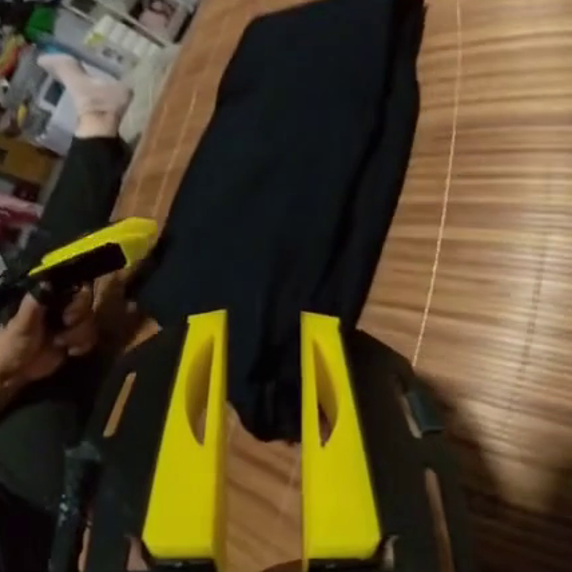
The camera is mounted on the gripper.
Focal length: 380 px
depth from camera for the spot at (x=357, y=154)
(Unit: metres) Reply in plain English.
The distance between the lens and the spot at (x=357, y=154) is 0.237m.

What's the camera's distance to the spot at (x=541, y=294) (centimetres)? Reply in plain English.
From where the picture was taken, the spot at (x=541, y=294) is about 15.6cm away.

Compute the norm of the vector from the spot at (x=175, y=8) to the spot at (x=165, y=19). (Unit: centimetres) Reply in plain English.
Straight-line distance, the spot at (x=175, y=8) to the spot at (x=165, y=19): 10.8cm.

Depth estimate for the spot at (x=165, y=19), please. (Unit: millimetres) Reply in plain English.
The camera sees the spot at (x=165, y=19) at a depth of 1872mm.

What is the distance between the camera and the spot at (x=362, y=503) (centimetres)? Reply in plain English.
The spot at (x=362, y=503) lies at roughly 6.3cm from the camera.

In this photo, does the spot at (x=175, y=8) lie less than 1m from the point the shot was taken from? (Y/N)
N.

